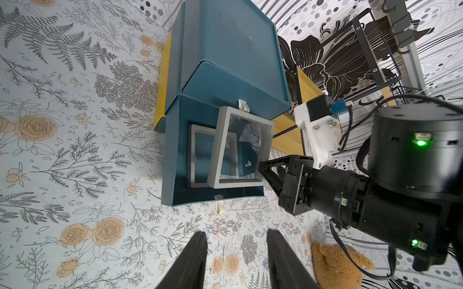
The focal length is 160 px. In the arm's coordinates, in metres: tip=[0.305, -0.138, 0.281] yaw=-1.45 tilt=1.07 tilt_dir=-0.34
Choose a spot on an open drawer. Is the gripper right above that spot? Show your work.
Open drawer: at (175, 150)
Where the gripper would land: (136, 229)
Offset right in the image ≈ 0.004 m
Offset up in the image ≈ 0.100 m
Image right, in the arm's axes = (cos(yaw), sin(yaw)) = (cos(-1.45), sin(-1.45)) = (0.121, -0.993)
Image up, in the arm's axes = (-sin(yaw), cos(yaw)) = (0.993, 0.121)
Move = offset right × image right + offset up × image up = 0.004 × (0.121, -0.993) + 0.100 × (0.993, 0.121) = (0.100, 0.008) m
New position = tip + move = (0.305, -0.138) + (0.100, 0.008) = (0.405, -0.130) m
Distance to move = √(0.100² + 0.008²) = 0.100 m
Lined up (within 0.02 m)? 0.100 ≥ 0.02, so no
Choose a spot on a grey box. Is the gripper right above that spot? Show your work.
Grey box: at (217, 150)
Where the gripper would land: (136, 229)
Offset right in the image ≈ 0.047 m
Offset up in the image ≈ 0.097 m
Image right, in the arm's axes = (cos(yaw), sin(yaw)) = (cos(-1.45), sin(-1.45)) = (0.121, -0.993)
Image up, in the arm's axes = (-sin(yaw), cos(yaw)) = (0.993, 0.121)
Move = offset right × image right + offset up × image up = 0.047 × (0.121, -0.993) + 0.097 × (0.993, 0.121) = (0.102, -0.035) m
New position = tip + move = (0.305, -0.138) + (0.102, -0.035) = (0.407, -0.173) m
Distance to move = √(0.102² + (-0.035)²) = 0.108 m
Lined up (within 0.02 m)? 0.108 ≥ 0.02, so no
